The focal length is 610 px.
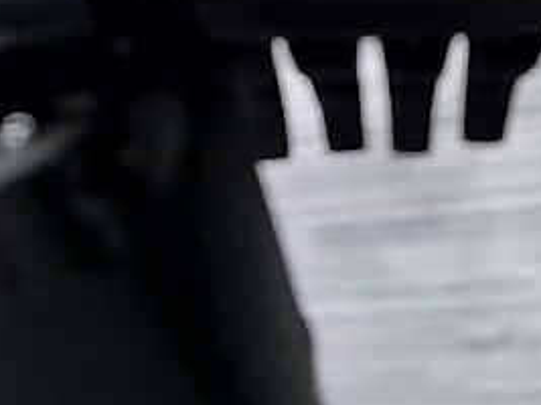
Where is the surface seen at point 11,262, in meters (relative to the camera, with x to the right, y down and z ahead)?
(-0.029, 0.007, 0.080)

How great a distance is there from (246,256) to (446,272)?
569 millimetres

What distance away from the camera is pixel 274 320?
10.7 cm

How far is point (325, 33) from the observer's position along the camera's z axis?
3.13 inches

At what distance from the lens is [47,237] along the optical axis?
0.259 feet

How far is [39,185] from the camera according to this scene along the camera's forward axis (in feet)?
0.25

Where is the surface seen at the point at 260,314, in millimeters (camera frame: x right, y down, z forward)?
(-1, 18, 103)

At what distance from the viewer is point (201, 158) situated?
90 mm

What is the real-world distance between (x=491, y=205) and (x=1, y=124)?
0.60 metres

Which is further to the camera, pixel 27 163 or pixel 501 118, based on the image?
pixel 501 118

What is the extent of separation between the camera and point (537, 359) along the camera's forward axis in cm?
58.1

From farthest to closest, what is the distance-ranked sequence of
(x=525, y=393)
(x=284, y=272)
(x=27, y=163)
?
1. (x=525, y=393)
2. (x=284, y=272)
3. (x=27, y=163)

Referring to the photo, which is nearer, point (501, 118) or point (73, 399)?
point (73, 399)

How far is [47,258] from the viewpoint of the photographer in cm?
8.0

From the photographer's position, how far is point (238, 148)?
0.10 m

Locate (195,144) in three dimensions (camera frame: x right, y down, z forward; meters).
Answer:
(-0.010, -0.008, 0.089)

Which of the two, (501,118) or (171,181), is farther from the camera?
(501,118)

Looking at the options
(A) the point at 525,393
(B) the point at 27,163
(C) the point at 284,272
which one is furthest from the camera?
(A) the point at 525,393

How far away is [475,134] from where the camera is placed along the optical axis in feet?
0.48

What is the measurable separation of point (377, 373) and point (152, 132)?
61.0cm

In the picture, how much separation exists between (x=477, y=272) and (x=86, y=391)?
1.911ft

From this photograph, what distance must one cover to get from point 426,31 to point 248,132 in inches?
1.39

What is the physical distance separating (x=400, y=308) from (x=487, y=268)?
0.338 ft
